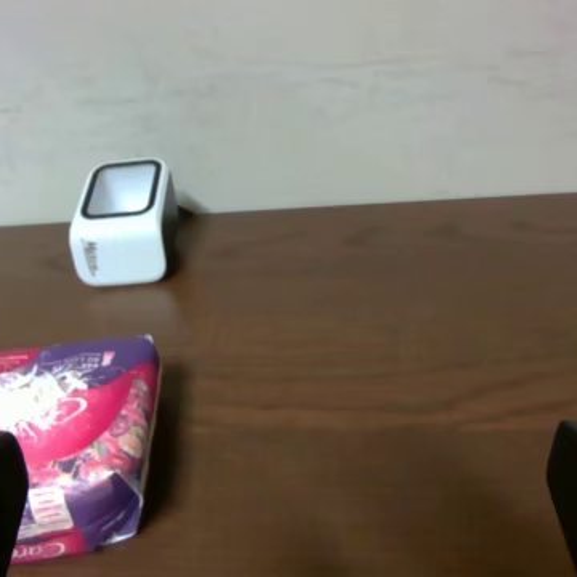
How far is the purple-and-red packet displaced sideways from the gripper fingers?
I need to move sideways to line up with the purple-and-red packet, and the move is 0.113 meters left.
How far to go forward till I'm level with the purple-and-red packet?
Counting only the direction the gripper points, the purple-and-red packet is ahead of the jaw tips by 0.154 meters.
